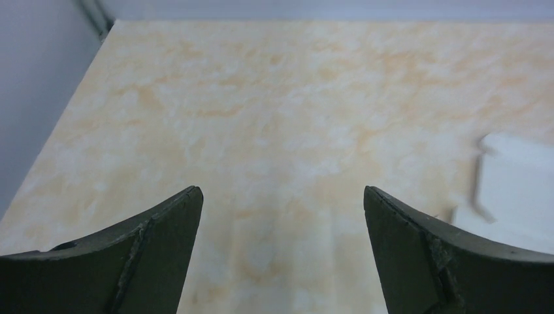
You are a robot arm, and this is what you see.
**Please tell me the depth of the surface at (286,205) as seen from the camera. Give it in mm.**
approx. 276 mm

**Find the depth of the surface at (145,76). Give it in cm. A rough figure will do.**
approx. 38 cm

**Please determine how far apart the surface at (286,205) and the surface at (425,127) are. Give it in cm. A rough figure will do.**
approx. 18 cm

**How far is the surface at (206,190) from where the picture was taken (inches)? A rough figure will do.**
approx. 11 in

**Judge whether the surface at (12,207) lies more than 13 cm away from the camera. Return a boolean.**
true

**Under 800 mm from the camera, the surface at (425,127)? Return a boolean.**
true

